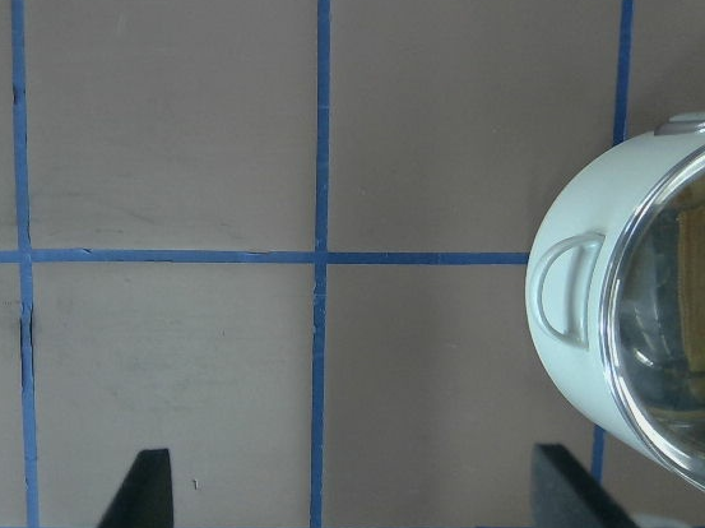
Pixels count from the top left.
Is the lid positioned to the left or right of the gripper in this frame?
=> To bring the tool in line with the lid, nudge it right.
How far past the fingertips, in the pointing direction, is the lid, in inches?
=> The gripper's remaining advance to be level with the lid is 11.6 inches.
